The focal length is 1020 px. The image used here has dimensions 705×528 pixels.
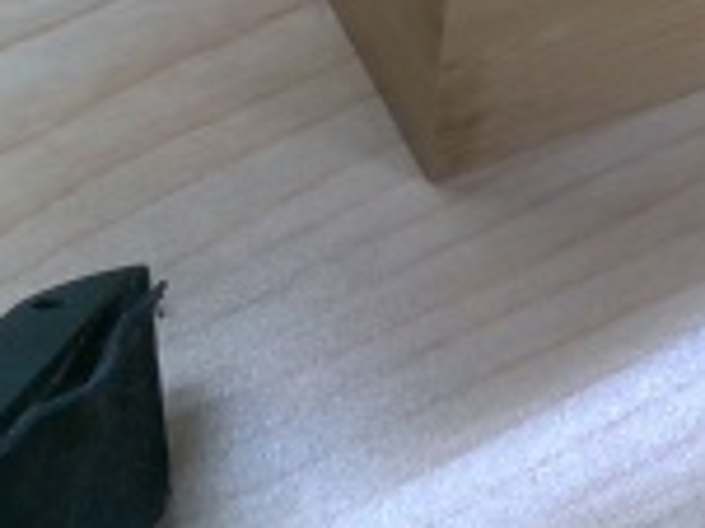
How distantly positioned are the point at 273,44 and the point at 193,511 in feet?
0.196

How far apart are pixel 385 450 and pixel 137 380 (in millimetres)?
29

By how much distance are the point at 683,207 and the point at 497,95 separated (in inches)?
1.06

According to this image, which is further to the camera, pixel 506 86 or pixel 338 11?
pixel 338 11

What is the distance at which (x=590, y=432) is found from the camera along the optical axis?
0.103 m

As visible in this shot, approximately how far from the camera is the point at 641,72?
116 mm

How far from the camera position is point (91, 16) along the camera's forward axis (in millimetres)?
133

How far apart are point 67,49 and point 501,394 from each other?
69mm

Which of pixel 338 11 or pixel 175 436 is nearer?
pixel 175 436

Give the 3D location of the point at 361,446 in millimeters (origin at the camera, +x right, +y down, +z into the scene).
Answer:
(1, 19, 103)

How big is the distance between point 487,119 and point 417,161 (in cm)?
1.2

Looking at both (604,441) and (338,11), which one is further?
(338,11)

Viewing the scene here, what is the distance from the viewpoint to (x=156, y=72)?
12.8cm

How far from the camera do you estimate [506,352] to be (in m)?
0.108

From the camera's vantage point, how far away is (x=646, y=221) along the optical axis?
0.116 metres

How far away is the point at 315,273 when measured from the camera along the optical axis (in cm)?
11.4

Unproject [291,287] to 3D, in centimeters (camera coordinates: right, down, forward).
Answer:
(-0.6, 0.3, 11.3)

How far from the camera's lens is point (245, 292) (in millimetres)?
113

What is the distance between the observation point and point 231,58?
0.423 feet

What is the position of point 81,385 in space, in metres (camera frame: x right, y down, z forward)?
(-0.019, 0.009, 0.076)

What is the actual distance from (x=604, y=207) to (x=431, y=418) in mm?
33
